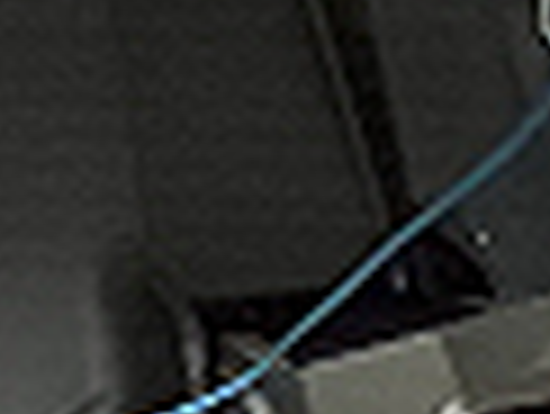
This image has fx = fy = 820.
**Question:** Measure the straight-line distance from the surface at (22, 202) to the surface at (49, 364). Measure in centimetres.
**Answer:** The distance is about 8.5 cm.

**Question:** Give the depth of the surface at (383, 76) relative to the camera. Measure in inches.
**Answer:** About 22.2 in.

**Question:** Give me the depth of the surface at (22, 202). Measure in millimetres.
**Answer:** 419 mm, roughly.

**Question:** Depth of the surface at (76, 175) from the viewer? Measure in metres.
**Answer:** Estimated at 0.434 m.

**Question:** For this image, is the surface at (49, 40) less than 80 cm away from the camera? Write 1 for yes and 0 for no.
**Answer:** 1

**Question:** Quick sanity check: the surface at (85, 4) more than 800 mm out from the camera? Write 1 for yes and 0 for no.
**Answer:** 0

